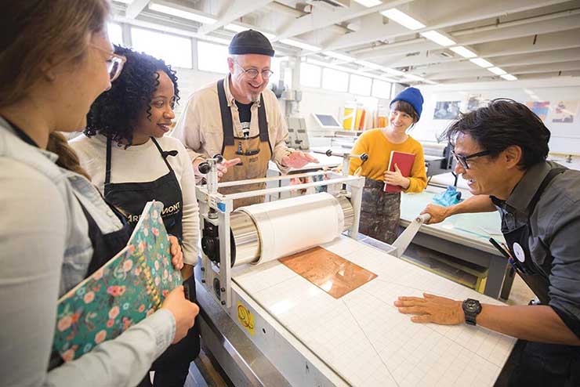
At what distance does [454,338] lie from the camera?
80cm

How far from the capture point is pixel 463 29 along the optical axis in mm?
3736

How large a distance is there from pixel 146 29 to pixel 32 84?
449 centimetres

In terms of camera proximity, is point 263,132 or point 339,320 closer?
point 339,320

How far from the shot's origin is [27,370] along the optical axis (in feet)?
1.14

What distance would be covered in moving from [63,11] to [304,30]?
372 cm

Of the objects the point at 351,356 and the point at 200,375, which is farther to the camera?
the point at 200,375

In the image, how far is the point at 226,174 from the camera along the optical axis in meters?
1.65

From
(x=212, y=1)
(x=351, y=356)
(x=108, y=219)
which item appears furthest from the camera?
(x=212, y=1)

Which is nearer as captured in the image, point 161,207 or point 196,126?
point 161,207

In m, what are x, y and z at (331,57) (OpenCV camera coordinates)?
(0.84, -2.78, 5.66)

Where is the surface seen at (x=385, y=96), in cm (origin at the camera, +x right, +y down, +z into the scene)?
(296, -301, 861)

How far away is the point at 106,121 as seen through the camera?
0.92m

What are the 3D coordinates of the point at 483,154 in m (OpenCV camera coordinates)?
(0.68, -0.14, 0.97)

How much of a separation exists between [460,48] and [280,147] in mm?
4055

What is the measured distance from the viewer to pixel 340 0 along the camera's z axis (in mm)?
2756

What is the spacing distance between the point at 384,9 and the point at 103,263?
314 cm

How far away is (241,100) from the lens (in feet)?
5.33

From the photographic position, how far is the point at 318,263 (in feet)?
3.81

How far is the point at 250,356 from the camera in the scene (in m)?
0.87

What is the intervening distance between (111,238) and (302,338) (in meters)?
0.54

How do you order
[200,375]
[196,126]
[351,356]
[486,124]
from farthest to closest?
[196,126]
[200,375]
[486,124]
[351,356]

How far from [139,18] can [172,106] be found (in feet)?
11.1
